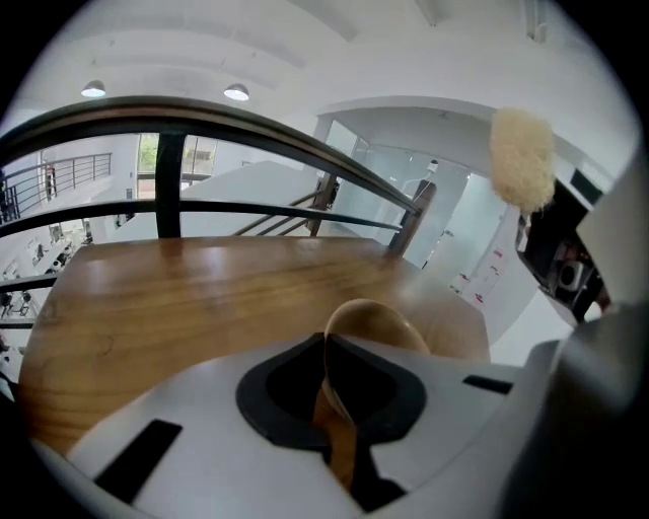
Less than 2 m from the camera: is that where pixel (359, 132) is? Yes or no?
no

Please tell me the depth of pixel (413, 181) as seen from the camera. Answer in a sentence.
It's roughly 3.09 m from the lens.

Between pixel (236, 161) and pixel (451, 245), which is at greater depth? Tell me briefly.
pixel (236, 161)

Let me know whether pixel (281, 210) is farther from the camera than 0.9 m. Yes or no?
no

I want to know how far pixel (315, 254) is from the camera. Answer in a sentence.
I'd estimate 0.40 m.

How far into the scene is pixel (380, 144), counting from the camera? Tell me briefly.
About 3.42 m from the camera.

